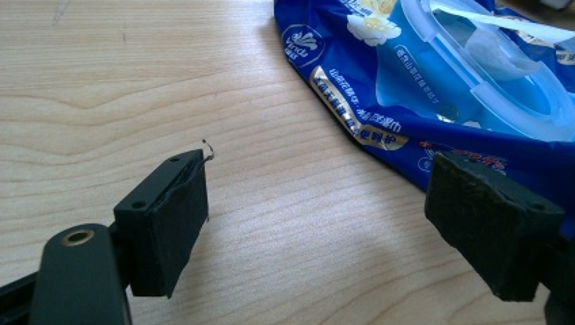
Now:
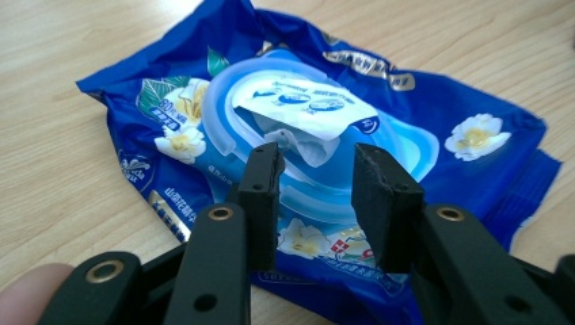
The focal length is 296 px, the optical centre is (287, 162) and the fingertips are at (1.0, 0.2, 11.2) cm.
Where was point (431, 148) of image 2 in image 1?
out of view
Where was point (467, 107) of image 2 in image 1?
out of view
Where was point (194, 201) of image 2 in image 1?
[356, 87]
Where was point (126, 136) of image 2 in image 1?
[314, 8]
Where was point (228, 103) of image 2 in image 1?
[423, 6]
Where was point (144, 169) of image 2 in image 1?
[309, 49]
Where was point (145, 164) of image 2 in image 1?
[314, 44]
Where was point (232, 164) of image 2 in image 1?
[423, 53]
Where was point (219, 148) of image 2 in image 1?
[419, 33]
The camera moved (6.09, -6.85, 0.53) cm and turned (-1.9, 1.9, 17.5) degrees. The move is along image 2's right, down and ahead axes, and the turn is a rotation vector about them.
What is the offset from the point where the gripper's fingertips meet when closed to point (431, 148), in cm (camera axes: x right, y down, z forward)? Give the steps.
Match in image 1: out of view, so can't triangulate
Depth ≈ 13.4 cm
Right of the camera = (x - centre x) · depth / focal length = (431 - 287) · 13.4 / 296 = 6.5 cm
Down from the camera = (y - centre y) · depth / focal length = (148 - 162) · 13.4 / 296 = -0.6 cm
From the fingertips = (right, down, depth) - fingertips = (6.5, -0.6, 13.4) - (1.0, 0.2, 11.2) = (5.5, -0.8, 2.2) cm
Is that point where the fingertips would close? no
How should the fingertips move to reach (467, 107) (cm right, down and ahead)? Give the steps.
Match in image 1: out of view, so can't triangulate
Depth ≈ 13.0 cm
Right of the camera = (x - centre x) · depth / focal length = (467 - 287) · 13.0 / 296 = 7.9 cm
Down from the camera = (y - centre y) · depth / focal length = (107 - 162) · 13.0 / 296 = -2.4 cm
From the fingertips = (right, down, depth) - fingertips = (7.9, -2.4, 13.0) - (1.0, 0.2, 11.2) = (6.9, -2.6, 1.8) cm
Is that point where the fingertips would close? no
